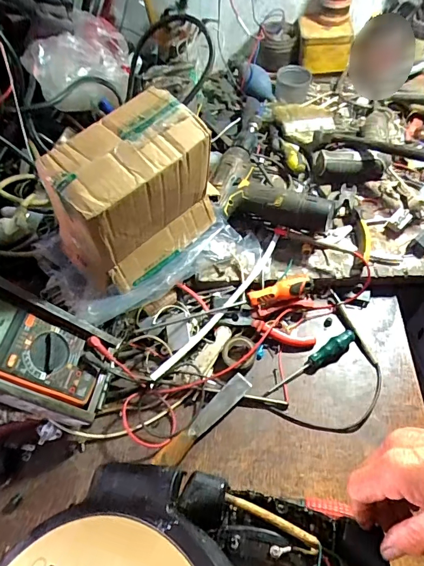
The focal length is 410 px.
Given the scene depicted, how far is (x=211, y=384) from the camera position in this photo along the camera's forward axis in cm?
51.0

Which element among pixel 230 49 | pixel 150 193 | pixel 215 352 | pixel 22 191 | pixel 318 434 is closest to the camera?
pixel 150 193

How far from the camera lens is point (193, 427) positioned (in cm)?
48.2

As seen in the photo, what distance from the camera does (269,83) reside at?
2.959 feet

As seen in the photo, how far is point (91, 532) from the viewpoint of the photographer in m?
0.361

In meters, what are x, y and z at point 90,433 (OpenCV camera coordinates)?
(-0.147, 0.181, 0.493)

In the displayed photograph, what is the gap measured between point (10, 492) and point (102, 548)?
183 millimetres

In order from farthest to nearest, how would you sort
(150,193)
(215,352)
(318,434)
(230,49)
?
(230,49) > (215,352) > (318,434) > (150,193)

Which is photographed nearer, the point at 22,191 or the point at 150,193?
the point at 150,193

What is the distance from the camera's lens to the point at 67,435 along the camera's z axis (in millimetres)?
491

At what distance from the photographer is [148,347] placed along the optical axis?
54.9 cm

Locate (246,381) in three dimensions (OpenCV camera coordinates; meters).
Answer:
(0.044, 0.123, 0.513)

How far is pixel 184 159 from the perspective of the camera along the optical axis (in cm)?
44.0

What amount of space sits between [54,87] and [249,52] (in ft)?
1.727

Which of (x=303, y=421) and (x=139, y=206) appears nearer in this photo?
(x=139, y=206)

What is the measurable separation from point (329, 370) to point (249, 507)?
0.217 metres

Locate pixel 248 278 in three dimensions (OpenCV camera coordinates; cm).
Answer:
(5.1, -0.6, 57.1)

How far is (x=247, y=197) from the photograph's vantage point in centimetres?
60.0

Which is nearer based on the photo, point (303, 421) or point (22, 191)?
point (303, 421)

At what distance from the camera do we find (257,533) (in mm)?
360

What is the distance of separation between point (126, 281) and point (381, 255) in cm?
36.1

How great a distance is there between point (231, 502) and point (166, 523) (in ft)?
0.220

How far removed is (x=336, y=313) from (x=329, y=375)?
0.311 feet
